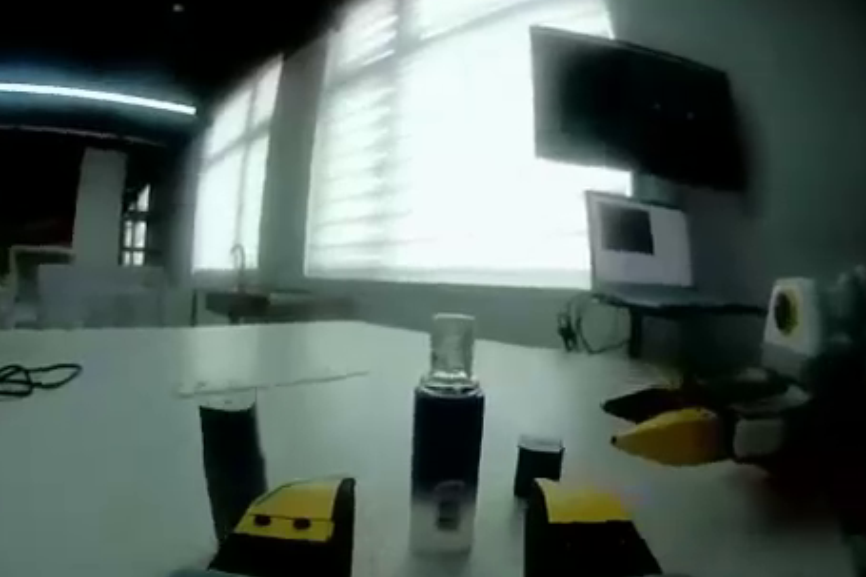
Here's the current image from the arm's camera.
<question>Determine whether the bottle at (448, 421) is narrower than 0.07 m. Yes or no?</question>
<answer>Yes</answer>
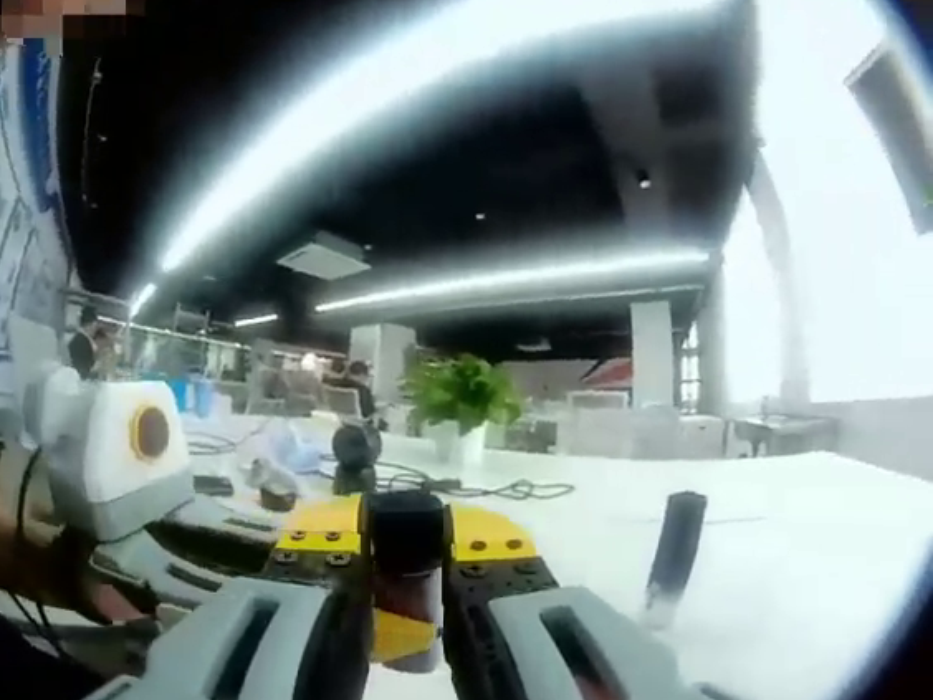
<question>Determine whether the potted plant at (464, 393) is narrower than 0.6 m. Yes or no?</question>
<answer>Yes</answer>
